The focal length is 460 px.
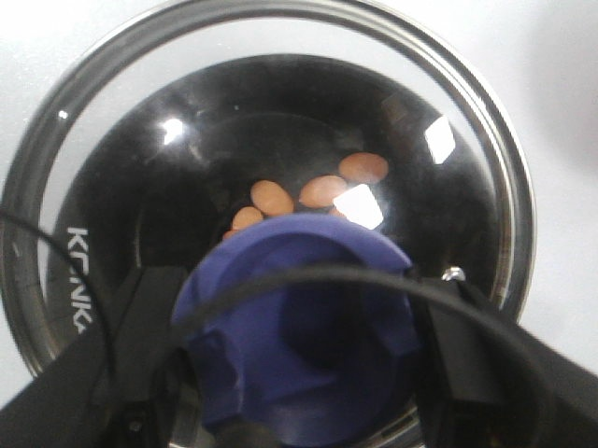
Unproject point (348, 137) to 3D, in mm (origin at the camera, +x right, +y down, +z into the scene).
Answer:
(27, -36, 249)

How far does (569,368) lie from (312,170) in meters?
0.180

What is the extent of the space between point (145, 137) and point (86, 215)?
0.146 ft

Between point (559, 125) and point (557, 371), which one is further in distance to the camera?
point (559, 125)

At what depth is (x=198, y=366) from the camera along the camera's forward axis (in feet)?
0.332

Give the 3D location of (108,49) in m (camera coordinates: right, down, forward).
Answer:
(-0.058, -0.047, 0.141)

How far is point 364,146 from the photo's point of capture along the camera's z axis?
248mm

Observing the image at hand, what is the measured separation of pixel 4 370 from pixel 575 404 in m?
0.267

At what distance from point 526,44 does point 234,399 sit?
256 mm

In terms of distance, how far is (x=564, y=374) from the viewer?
0.076 meters

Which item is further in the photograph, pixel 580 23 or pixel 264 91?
pixel 580 23

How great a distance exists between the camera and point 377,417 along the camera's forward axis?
3.93 inches

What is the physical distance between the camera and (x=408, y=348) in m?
0.095

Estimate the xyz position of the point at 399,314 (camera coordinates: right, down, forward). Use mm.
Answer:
(21, 23, 98)

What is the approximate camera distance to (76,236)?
205 mm

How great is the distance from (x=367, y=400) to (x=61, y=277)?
0.123 m

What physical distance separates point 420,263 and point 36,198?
0.573 ft

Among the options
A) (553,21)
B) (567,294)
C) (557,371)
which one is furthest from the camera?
(567,294)

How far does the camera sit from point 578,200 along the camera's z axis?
283 millimetres

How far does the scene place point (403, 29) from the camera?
141 mm

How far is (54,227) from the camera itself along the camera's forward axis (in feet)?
0.682

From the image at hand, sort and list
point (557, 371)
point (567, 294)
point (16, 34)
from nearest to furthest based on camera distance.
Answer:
point (557, 371), point (16, 34), point (567, 294)

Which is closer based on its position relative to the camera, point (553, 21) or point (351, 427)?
point (351, 427)
